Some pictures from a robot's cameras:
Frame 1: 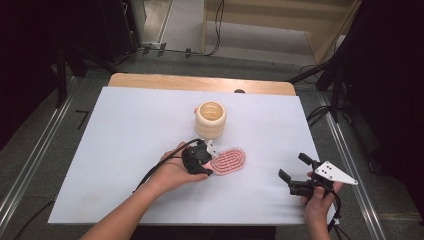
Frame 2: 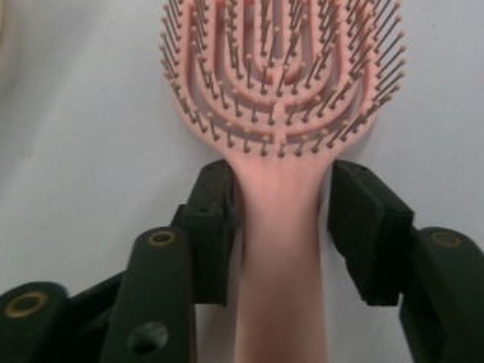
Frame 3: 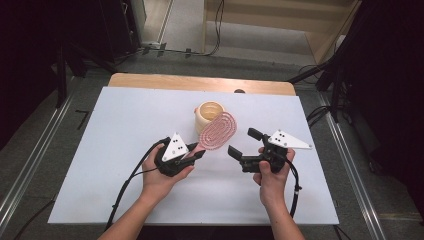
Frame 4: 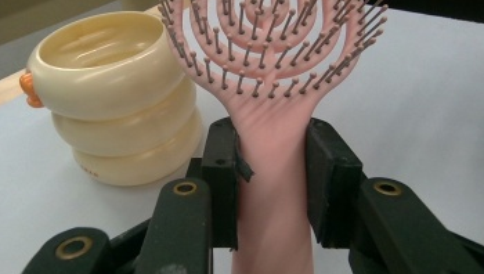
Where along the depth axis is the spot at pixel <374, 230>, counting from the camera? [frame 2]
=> 2.9 inches
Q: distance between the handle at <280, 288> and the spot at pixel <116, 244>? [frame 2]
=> 2.3 inches
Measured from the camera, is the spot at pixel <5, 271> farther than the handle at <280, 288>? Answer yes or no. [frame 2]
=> yes
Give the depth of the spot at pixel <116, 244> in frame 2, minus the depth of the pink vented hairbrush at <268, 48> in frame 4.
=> 0.9 inches
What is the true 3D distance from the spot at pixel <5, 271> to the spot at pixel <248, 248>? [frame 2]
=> 3.4 inches
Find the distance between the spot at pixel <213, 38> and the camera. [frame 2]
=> 3.9 inches
